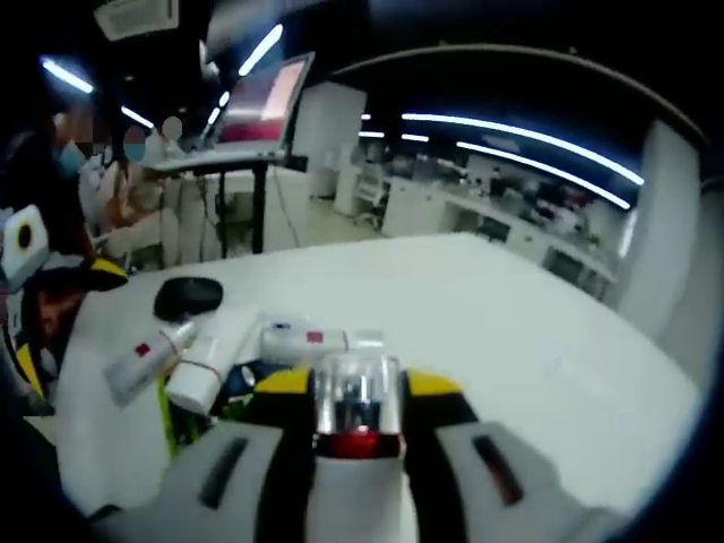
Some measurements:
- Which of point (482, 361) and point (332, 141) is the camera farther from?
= point (332, 141)
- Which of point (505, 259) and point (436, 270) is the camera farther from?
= point (505, 259)
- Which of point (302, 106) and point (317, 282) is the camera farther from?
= point (302, 106)
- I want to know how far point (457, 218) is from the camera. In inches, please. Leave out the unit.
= 113.3
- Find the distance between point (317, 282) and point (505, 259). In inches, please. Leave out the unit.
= 25.5
